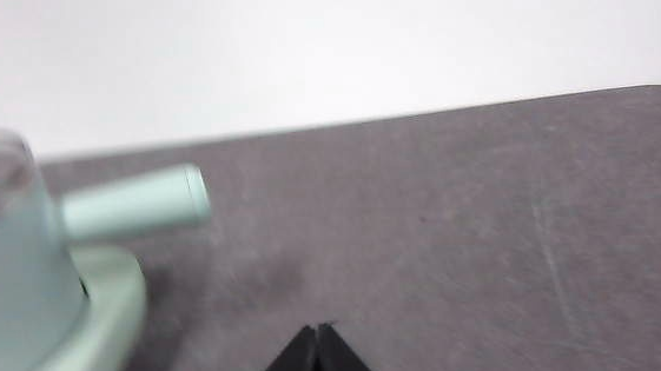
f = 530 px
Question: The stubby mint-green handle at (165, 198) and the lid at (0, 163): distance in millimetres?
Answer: The Euclidean distance from the stubby mint-green handle at (165, 198) to the lid at (0, 163) measures 99 millimetres.

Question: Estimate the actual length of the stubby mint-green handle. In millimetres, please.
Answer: Measured along its longest side, the stubby mint-green handle is about 77 millimetres.

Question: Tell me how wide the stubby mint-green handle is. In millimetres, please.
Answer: The stubby mint-green handle is roughly 33 millimetres across.

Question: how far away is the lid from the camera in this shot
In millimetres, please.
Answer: The distance from the camera to the lid comes out to 302 millimetres.

